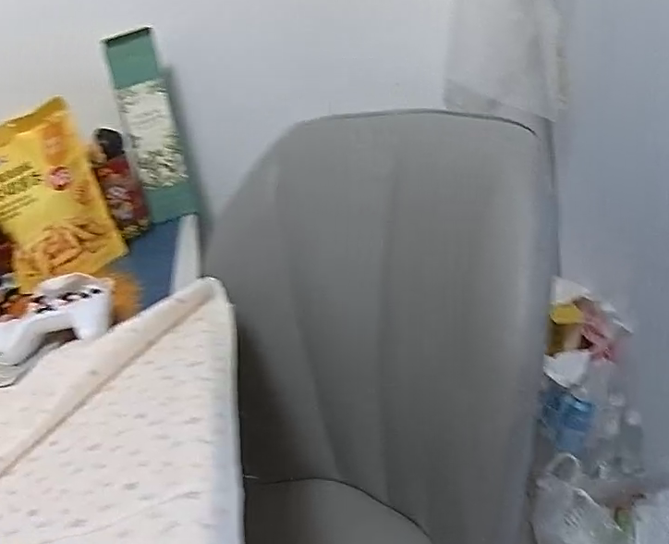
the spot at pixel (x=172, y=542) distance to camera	12 in
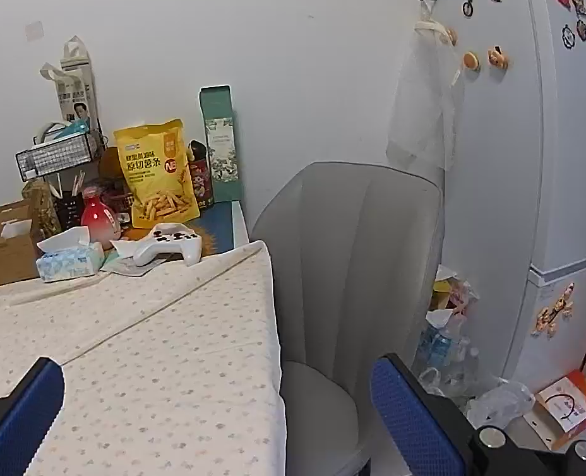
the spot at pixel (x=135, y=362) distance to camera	19 in
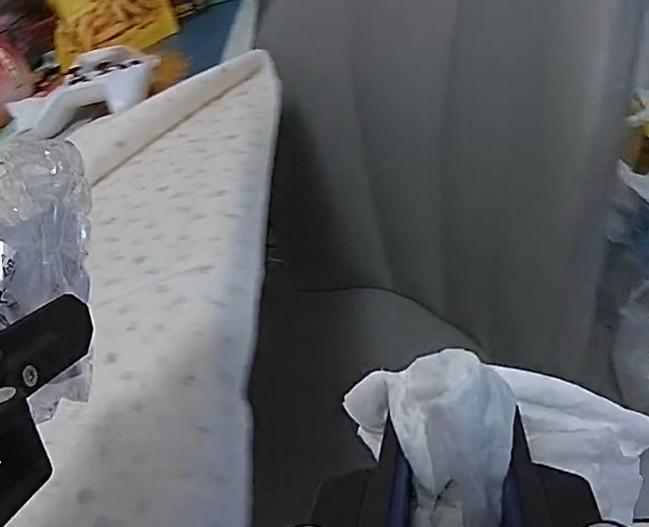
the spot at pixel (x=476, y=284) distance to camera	24 in
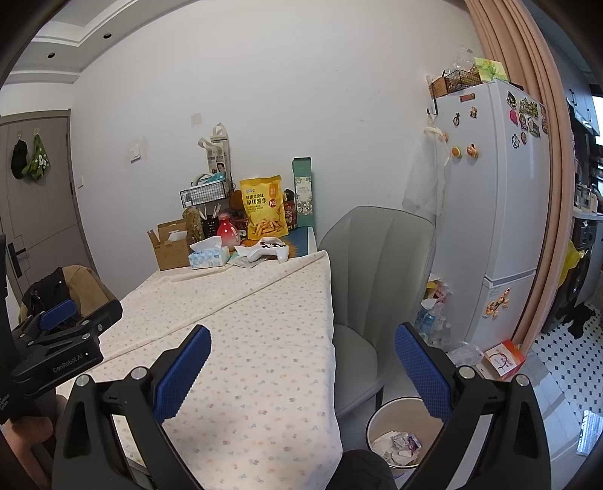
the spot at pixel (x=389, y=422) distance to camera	23 in
